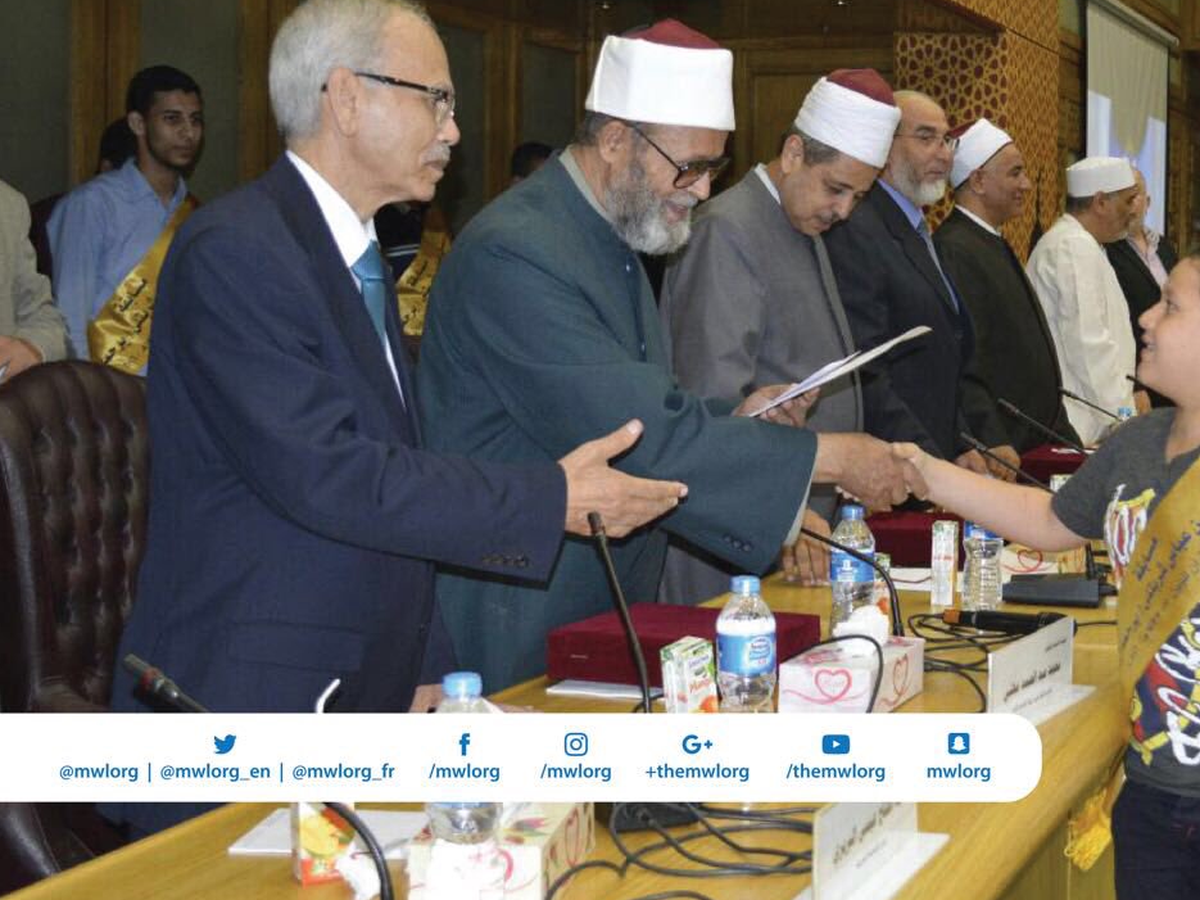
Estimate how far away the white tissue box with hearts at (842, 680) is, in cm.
190.3
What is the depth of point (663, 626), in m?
2.074
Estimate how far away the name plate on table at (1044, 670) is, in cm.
213.5
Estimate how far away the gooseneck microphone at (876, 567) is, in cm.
232.8
